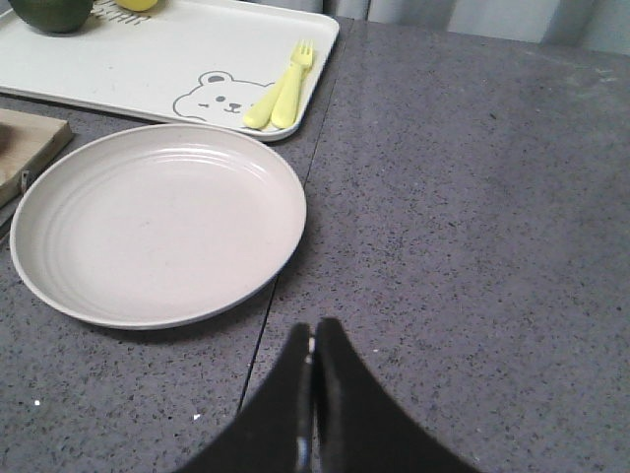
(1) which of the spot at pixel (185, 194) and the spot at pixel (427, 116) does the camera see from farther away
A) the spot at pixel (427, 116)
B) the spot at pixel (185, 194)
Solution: A
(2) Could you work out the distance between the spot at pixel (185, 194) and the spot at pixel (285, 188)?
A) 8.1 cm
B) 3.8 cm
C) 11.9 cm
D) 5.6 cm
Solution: A
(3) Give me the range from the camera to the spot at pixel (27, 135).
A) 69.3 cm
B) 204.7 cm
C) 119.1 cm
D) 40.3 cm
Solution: D
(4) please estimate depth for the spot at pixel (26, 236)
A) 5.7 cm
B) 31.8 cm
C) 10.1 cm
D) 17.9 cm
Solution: B
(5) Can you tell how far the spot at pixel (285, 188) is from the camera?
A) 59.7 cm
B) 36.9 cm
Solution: B
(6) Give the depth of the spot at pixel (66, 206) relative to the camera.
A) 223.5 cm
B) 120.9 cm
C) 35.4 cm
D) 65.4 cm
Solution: C
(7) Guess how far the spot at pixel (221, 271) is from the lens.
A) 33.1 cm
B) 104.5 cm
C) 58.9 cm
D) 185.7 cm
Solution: A
